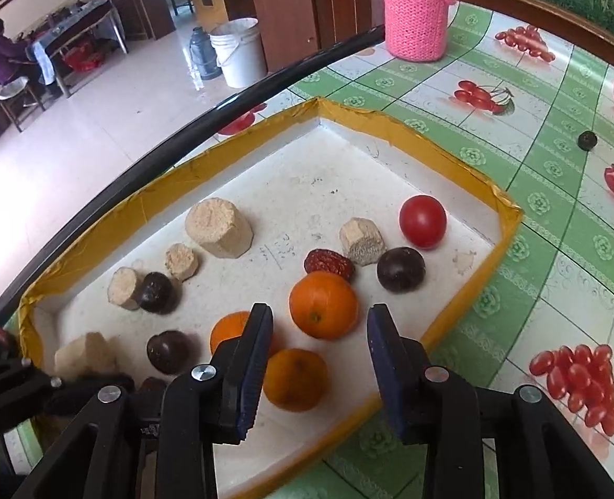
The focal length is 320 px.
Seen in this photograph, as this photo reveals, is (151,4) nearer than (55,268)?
No

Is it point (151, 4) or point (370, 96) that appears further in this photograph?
point (151, 4)

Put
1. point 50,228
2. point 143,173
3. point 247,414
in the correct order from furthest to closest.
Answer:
point 50,228 → point 143,173 → point 247,414

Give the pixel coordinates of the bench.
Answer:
[516,246]

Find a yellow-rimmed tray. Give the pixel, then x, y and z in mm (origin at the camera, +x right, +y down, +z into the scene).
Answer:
[507,214], at (114, -18, 157)

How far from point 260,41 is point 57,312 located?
1770mm

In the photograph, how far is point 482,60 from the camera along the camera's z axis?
1.048 feet

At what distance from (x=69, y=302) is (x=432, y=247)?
26.9 cm

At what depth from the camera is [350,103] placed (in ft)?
0.94

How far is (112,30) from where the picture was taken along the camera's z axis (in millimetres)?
2575

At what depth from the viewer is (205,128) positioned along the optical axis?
283 millimetres

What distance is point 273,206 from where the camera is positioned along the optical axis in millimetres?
225

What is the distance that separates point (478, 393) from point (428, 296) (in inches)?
4.41

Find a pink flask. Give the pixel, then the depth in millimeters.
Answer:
[414,6], 258 millimeters

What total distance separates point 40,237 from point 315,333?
192.9cm

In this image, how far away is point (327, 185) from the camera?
230 mm

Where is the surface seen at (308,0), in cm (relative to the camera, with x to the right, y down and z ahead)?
(-0.2, -103.6, 105.2)

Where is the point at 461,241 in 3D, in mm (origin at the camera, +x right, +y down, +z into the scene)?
(100, -4, 191)

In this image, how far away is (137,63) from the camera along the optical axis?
2373 millimetres

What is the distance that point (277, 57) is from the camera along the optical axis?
1480 millimetres
